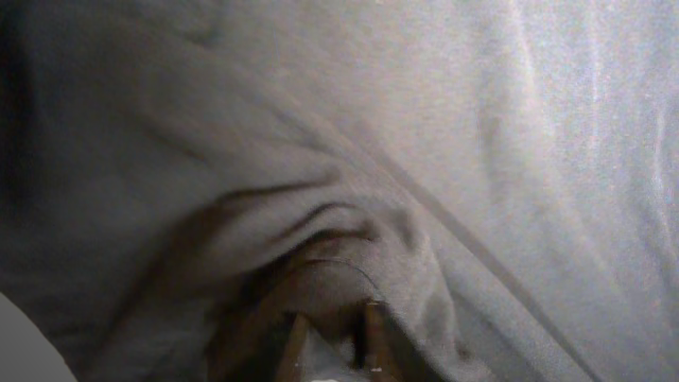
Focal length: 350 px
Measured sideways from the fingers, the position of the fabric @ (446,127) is fifty-three millimetres right.
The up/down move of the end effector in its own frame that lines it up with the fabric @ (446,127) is twenty-five millimetres up.
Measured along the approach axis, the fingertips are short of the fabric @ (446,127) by ninety-eight millimetres.
